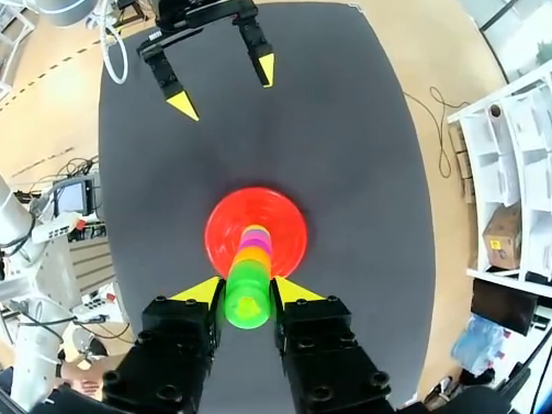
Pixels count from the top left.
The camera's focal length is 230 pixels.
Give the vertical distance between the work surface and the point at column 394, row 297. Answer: around 0.0 cm
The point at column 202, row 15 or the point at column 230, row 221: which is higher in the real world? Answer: the point at column 202, row 15
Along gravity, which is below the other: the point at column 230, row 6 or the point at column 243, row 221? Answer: the point at column 243, row 221
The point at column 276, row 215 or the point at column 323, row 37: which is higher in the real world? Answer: the point at column 276, row 215
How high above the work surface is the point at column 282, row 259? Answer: around 2.5 cm
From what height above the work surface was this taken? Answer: around 40.0 cm
